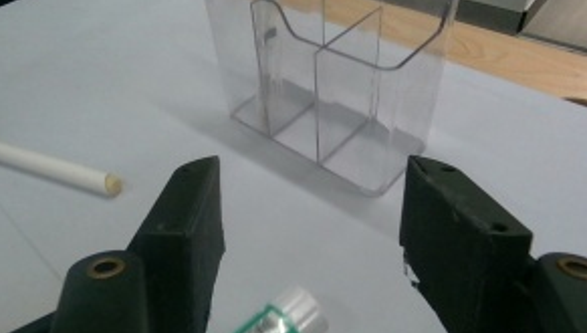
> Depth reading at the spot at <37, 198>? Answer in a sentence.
The spot at <37, 198> lies at roughly 264 mm from the camera.
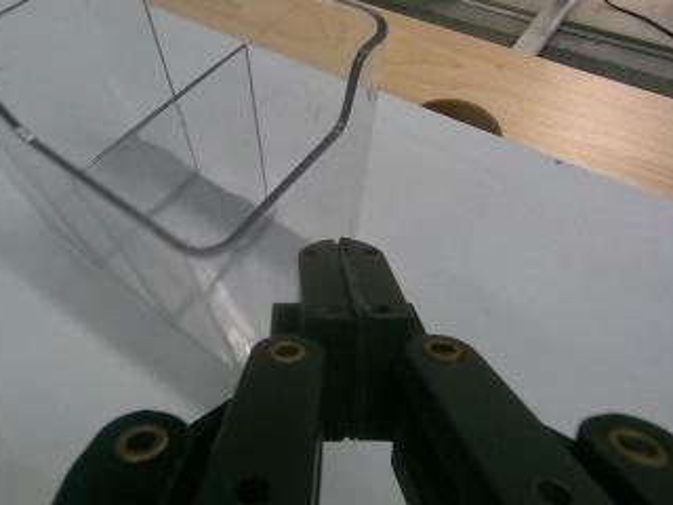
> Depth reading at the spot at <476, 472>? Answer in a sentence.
The spot at <476, 472> lies at roughly 53 mm from the camera.
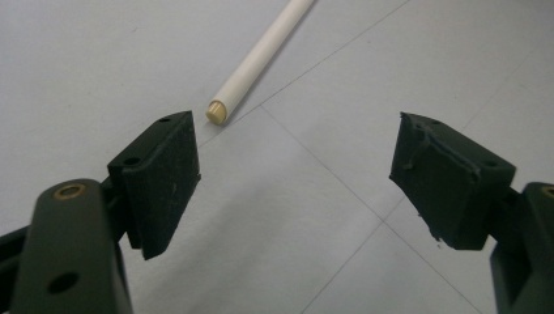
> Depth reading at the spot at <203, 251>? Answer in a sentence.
The spot at <203, 251> lies at roughly 127 mm from the camera.
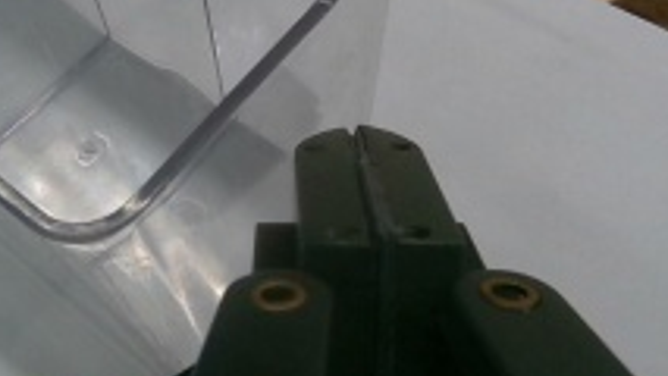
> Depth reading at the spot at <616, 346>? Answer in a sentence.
The spot at <616, 346> lies at roughly 149 mm from the camera.
